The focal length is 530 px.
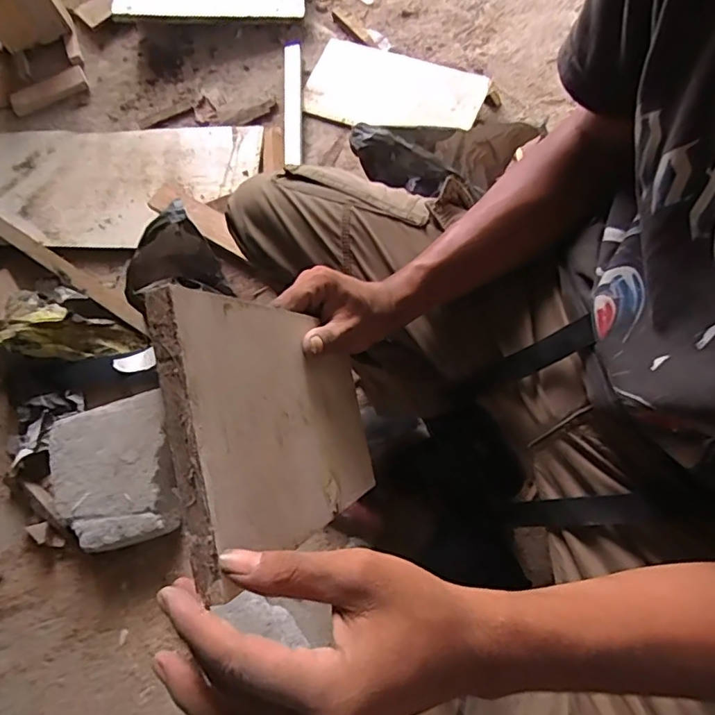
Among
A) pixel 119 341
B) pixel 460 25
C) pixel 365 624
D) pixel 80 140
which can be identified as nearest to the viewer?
pixel 365 624

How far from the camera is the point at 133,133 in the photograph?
1.01 m

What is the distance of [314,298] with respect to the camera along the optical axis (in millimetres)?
419

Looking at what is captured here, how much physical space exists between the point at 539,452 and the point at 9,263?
3.045 ft

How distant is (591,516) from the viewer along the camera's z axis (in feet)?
1.39

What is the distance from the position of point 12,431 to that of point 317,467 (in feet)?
2.34

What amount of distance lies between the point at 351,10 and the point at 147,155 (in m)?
0.56

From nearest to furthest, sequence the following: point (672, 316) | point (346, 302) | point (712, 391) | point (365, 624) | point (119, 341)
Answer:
point (365, 624)
point (712, 391)
point (672, 316)
point (346, 302)
point (119, 341)

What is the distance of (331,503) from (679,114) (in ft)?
1.04

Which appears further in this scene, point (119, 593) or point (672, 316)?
point (119, 593)

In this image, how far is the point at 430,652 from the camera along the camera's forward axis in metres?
0.23

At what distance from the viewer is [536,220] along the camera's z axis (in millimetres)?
453

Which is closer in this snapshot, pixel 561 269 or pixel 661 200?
pixel 661 200

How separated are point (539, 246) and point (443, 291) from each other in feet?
0.30

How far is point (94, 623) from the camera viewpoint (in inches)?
28.88

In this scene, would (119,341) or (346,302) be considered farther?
(119,341)

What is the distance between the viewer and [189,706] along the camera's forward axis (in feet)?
0.77

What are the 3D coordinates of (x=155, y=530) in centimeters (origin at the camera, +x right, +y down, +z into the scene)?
(-28.0, 24.0, 73.1)

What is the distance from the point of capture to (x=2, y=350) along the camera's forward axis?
0.81 meters

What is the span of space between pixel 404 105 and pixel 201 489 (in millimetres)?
960

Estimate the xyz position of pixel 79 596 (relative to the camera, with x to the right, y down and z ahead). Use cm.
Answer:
(-39.3, 33.8, 74.4)

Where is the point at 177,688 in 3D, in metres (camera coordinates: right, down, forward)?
(-0.081, 0.149, 0.237)

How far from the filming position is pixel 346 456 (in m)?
0.42
